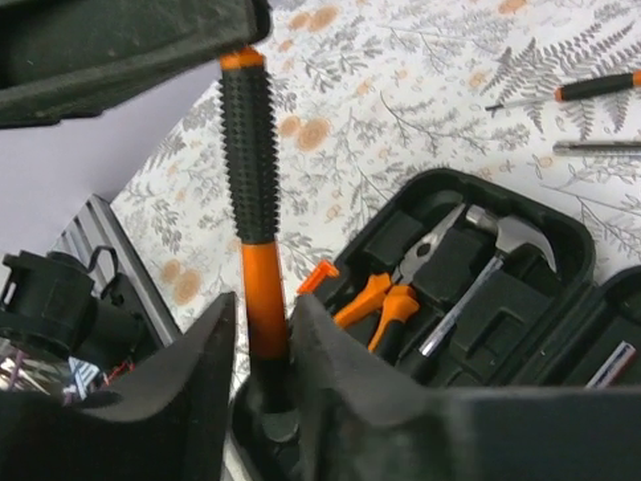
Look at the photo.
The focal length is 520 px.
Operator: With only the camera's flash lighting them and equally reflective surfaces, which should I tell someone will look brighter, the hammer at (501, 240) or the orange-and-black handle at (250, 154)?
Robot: The orange-and-black handle
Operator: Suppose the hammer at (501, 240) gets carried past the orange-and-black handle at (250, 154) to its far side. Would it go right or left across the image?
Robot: Left
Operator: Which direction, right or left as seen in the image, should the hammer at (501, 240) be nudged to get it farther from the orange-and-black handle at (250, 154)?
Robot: Right
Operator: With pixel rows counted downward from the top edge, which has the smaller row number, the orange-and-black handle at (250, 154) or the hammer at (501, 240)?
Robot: The orange-and-black handle
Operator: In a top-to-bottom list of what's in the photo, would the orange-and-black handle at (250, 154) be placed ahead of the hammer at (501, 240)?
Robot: Yes
